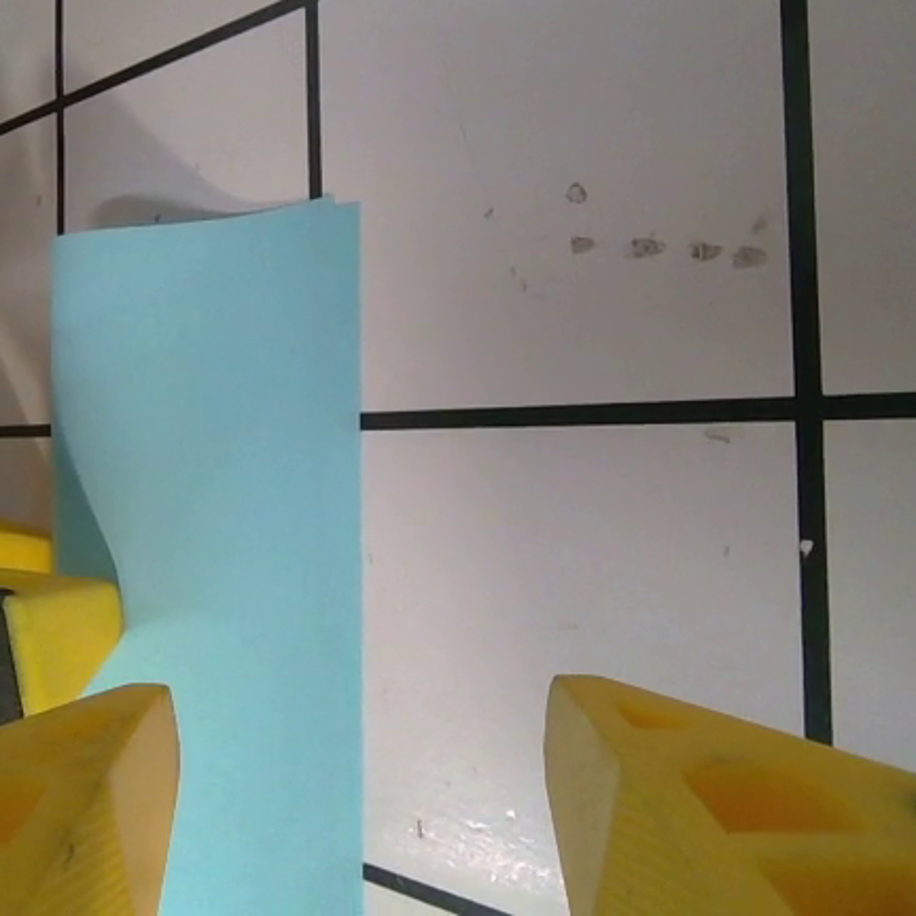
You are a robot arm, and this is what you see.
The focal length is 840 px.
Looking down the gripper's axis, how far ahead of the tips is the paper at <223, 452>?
11.8 centimeters from the fingertips.
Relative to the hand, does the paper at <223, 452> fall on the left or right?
Left.
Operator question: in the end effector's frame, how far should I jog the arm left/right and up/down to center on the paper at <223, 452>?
Shift 3.2 centimeters left and 3.1 centimeters down.
